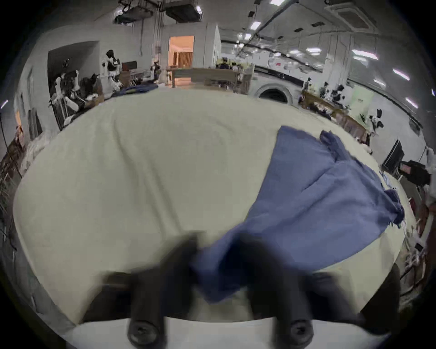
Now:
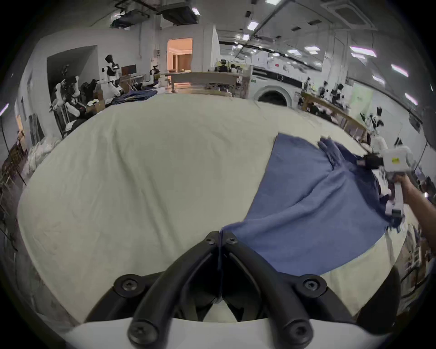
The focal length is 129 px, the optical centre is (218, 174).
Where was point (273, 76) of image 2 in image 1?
[274, 74]
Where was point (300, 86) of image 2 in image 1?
[301, 85]
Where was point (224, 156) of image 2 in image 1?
[229, 147]
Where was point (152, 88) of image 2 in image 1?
[152, 83]
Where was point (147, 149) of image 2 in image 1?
[149, 138]
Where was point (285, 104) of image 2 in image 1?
[285, 102]
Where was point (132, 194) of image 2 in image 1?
[133, 182]
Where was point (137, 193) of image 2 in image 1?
[138, 181]
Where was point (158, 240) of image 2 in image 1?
[160, 231]
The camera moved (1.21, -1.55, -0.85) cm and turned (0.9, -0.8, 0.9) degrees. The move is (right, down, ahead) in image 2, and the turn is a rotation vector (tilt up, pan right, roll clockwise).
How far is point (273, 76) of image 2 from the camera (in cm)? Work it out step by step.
In image 1: (274, 74)
Lens distortion: too large to triangulate
Estimated depth ~ 95.7 cm
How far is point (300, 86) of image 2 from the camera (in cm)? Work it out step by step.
In image 1: (301, 85)
Lens distortion: too large to triangulate
Estimated depth ~ 98.2 cm
